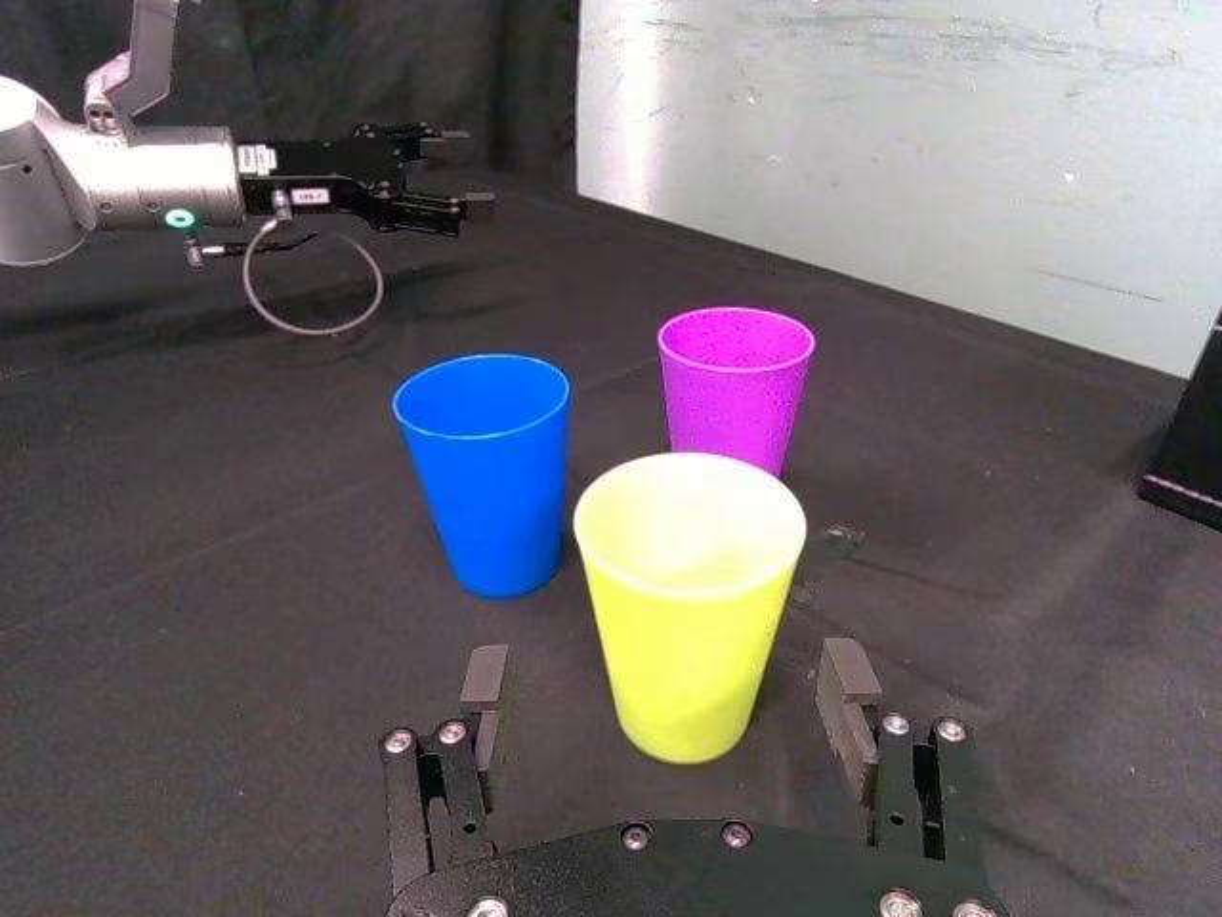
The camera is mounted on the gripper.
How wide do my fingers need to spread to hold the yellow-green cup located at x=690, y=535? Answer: 0.05 m
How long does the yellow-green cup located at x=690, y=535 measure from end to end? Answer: 0.09 m
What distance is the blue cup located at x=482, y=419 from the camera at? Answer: 0.31 m
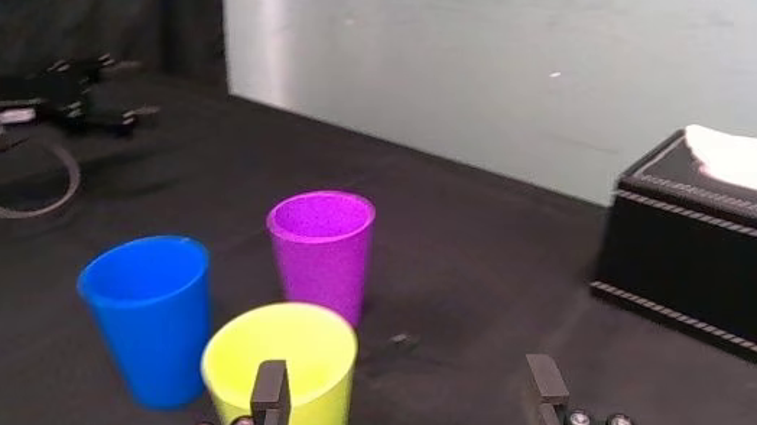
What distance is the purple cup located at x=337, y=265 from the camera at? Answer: 0.33 m
